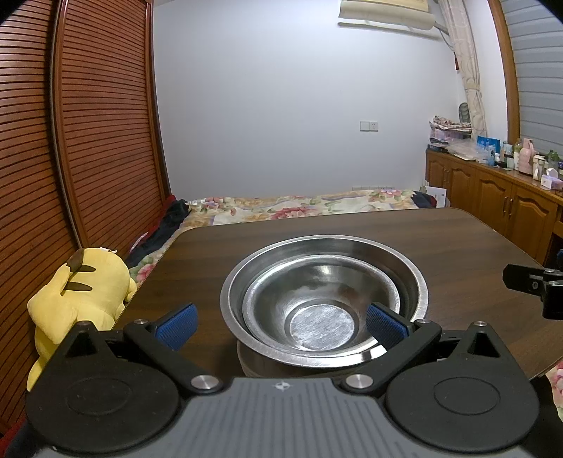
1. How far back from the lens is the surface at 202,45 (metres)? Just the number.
1.690
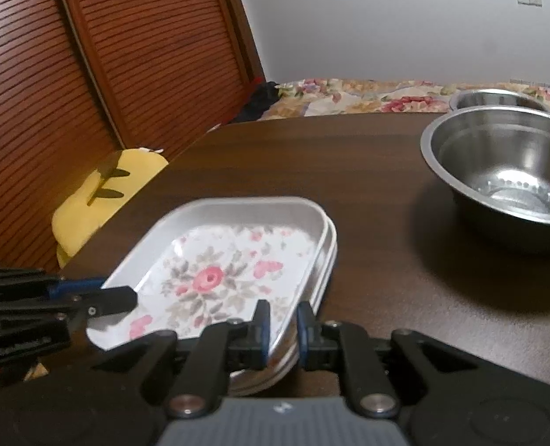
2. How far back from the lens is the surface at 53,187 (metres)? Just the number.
0.717
